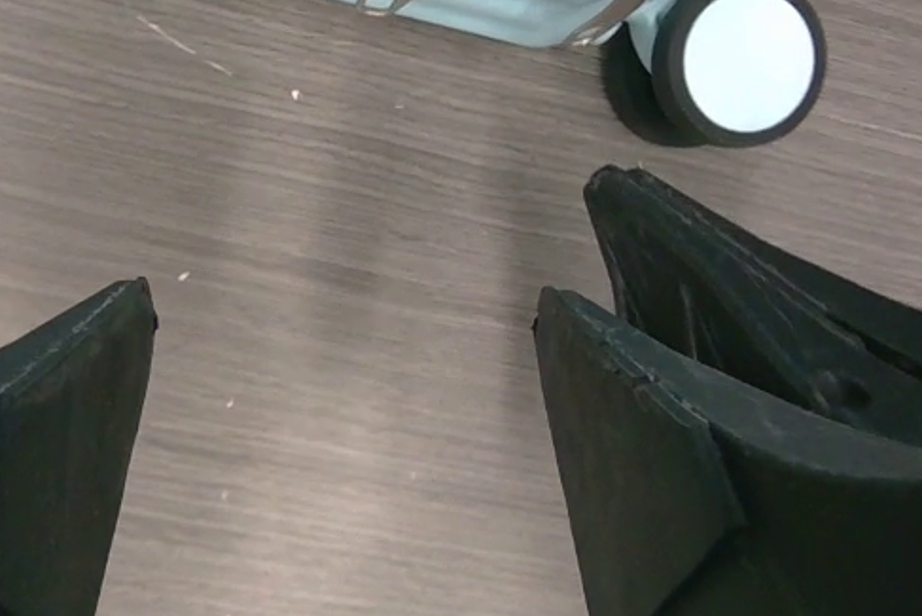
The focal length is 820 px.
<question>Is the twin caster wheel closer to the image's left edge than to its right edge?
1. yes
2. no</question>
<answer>2</answer>
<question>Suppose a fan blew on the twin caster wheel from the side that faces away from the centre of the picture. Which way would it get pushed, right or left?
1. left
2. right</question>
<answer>1</answer>
